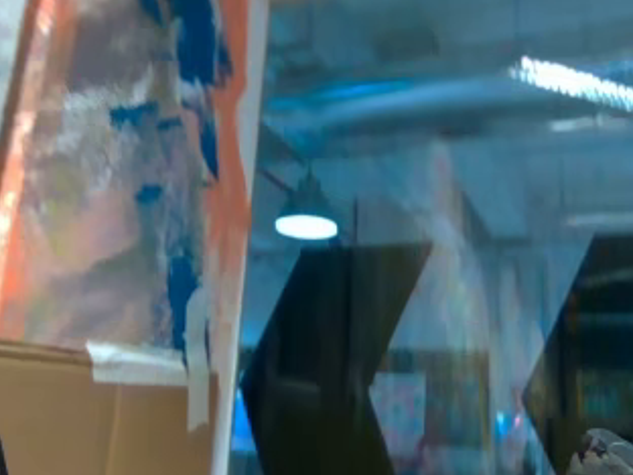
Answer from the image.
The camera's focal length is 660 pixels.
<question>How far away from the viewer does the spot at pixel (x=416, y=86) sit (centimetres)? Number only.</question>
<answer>103.0</answer>
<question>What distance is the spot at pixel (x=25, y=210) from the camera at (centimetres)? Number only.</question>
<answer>67.3</answer>
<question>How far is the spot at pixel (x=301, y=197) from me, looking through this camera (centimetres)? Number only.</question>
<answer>106.5</answer>
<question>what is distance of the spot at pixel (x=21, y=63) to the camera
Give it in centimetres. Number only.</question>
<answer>68.0</answer>
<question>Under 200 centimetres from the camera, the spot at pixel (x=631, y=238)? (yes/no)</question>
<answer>Yes</answer>
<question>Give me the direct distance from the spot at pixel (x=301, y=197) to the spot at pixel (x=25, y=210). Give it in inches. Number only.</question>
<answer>19.0</answer>
